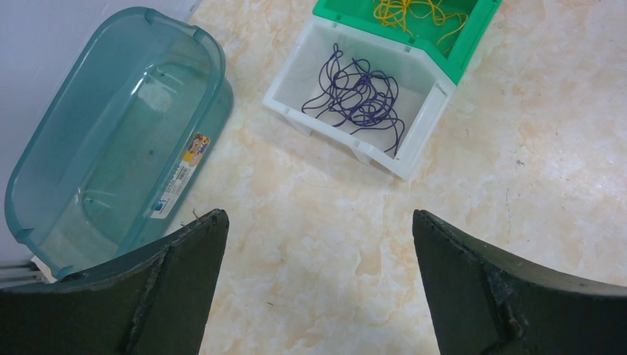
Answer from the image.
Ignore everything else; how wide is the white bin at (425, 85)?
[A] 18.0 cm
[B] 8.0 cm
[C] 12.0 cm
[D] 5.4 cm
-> [C]
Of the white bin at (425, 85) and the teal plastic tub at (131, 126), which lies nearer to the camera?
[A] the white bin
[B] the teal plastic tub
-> [A]
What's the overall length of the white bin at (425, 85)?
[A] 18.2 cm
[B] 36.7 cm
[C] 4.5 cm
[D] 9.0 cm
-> [A]
